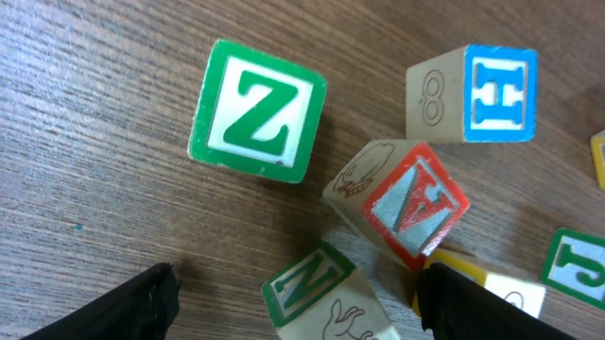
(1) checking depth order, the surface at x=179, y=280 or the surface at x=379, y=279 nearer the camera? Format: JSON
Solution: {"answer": "surface at x=179, y=280"}
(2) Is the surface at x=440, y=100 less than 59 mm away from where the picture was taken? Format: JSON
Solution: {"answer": false}
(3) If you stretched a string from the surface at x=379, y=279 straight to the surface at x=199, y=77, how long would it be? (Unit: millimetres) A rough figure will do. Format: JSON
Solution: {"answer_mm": 103}
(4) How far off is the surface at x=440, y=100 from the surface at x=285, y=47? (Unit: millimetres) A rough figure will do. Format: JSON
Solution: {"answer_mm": 56}
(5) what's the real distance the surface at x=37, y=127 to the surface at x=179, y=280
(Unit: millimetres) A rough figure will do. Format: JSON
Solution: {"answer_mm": 63}
